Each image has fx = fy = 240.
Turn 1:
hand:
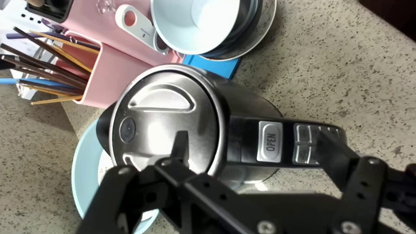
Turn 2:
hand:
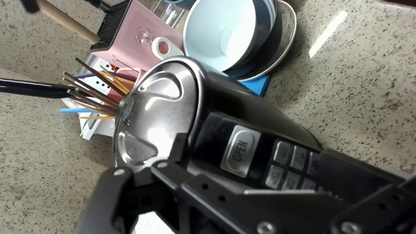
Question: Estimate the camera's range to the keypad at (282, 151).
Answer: Roughly 147 millimeters from the viewpoint.

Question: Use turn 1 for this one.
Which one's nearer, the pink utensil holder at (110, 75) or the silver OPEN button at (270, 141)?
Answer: The nearer one is the silver OPEN button.

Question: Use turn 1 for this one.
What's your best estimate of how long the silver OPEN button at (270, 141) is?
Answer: Somewhere around 29 millimeters.

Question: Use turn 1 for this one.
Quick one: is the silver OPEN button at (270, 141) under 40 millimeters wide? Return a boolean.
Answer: true

